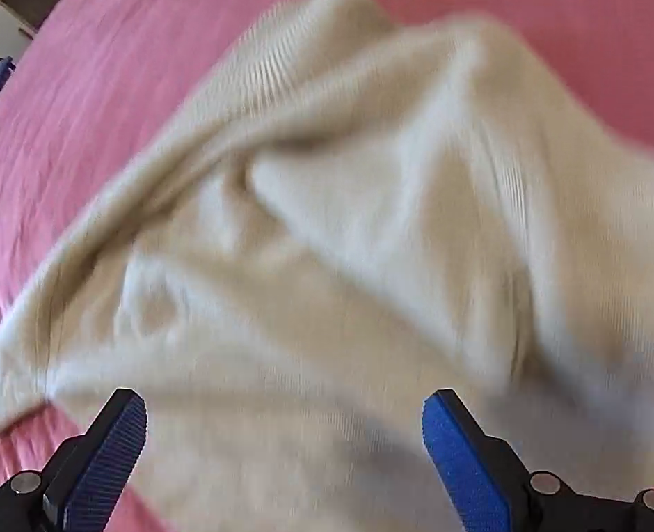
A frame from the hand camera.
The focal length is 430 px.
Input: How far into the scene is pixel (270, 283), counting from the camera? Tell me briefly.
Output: Estimated at 244 millimeters.
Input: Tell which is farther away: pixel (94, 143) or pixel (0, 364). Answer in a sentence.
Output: That would be pixel (94, 143).
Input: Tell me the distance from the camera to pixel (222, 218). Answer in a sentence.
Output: It's 271 millimeters away.
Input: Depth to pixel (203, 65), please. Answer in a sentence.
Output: That's 376 millimeters.
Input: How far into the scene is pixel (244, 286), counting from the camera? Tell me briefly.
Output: Maybe 249 millimeters.
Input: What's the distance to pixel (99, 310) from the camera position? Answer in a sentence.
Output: The depth is 284 millimeters.
